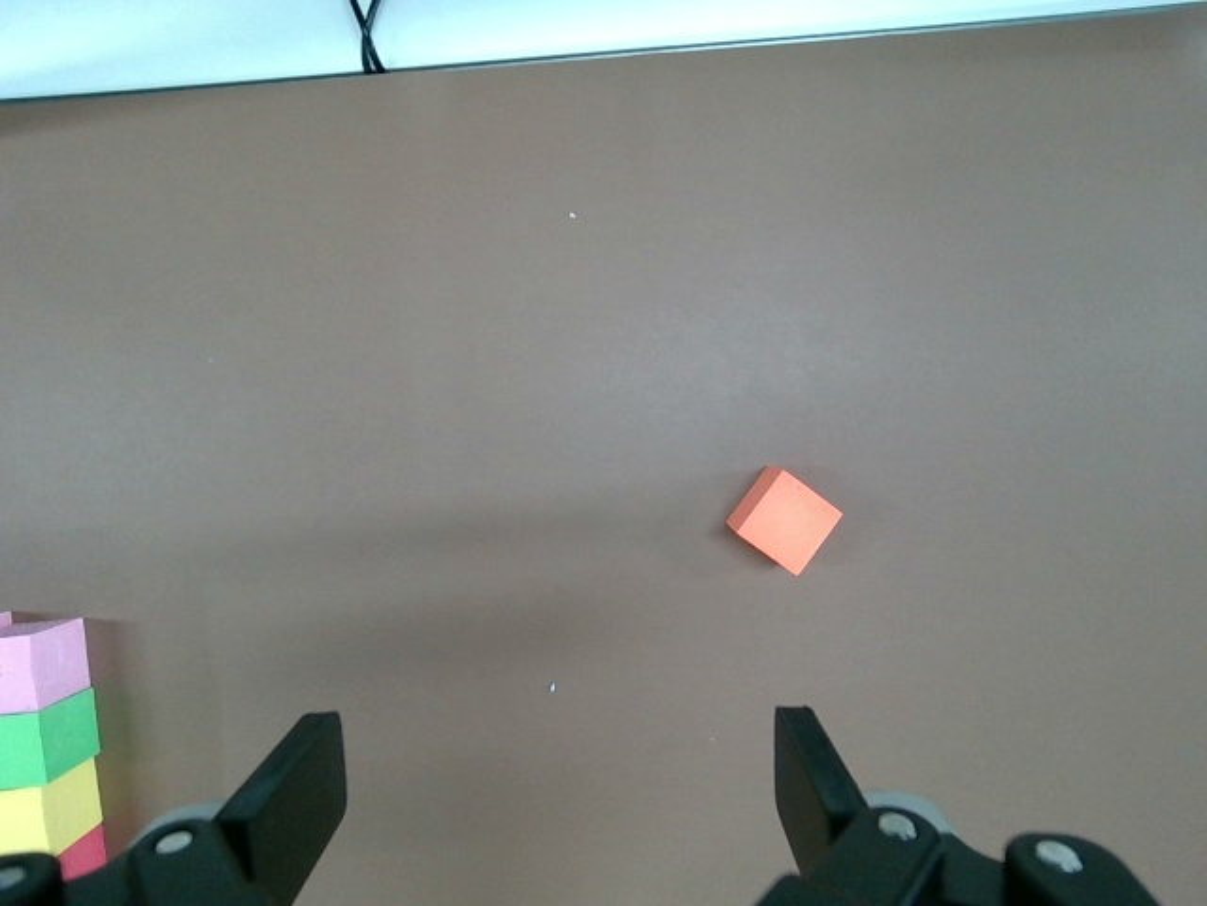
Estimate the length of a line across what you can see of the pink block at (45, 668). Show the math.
Physical span ~ 6.9 cm
Edges: (45, 621), (45, 706)
Span in pixels = 706 - 621 = 85 px
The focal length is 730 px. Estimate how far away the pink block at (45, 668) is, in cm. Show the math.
Distance from the camera = focal length * physical span / span in pixels = 730 * 6.9 / 85 = 59.3 cm
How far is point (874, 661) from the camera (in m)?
0.633
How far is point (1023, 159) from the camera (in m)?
0.615
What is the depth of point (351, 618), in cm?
63.8
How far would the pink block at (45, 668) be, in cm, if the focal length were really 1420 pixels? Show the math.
Distance from the camera = focal length * physical span / span in pixels = 1420 * 6.9 / 85 = 115.3 cm
